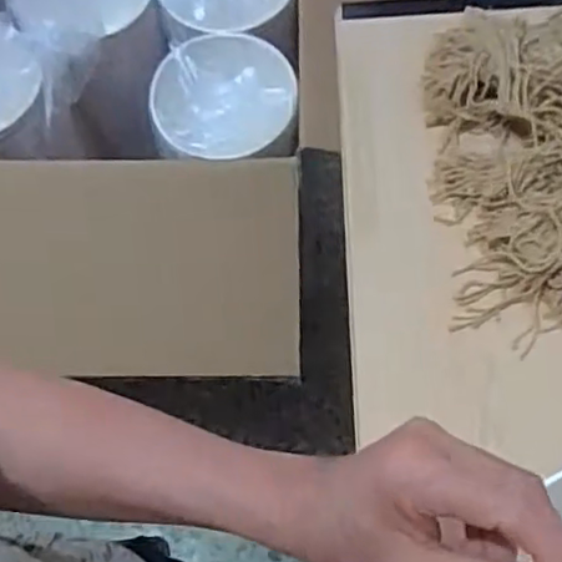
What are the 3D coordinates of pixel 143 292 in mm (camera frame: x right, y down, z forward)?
(-148, 16, 851)

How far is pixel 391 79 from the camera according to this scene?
62.4 centimetres

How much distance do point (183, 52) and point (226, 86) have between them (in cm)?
6.0

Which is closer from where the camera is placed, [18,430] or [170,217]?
[18,430]

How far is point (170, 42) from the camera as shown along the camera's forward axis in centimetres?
92.2

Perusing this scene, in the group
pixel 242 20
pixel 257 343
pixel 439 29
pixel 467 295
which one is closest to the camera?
pixel 467 295

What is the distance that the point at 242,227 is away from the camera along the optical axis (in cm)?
83.6

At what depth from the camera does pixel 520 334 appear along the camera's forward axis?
53.8 cm

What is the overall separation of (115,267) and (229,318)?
135 millimetres

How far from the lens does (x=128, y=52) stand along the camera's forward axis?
3.098ft

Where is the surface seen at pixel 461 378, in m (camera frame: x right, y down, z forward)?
(0.132, 0.071, 0.541)

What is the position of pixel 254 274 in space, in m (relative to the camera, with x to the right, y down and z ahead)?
(-0.027, -0.003, 0.839)

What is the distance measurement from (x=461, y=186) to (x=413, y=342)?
12.5 cm

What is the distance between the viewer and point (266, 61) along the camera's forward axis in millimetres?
902

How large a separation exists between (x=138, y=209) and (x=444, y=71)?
0.374 metres

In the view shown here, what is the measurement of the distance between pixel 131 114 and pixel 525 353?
2.059 feet

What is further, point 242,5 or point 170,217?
point 242,5

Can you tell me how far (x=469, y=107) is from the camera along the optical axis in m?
0.602

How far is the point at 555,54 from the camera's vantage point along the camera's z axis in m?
0.580

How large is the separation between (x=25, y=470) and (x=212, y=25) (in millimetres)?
680

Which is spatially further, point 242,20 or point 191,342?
point 242,20

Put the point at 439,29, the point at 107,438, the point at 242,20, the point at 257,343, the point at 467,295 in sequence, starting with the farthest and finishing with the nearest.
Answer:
the point at 242,20
the point at 257,343
the point at 439,29
the point at 467,295
the point at 107,438

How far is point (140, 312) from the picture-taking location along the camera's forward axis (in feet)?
2.785
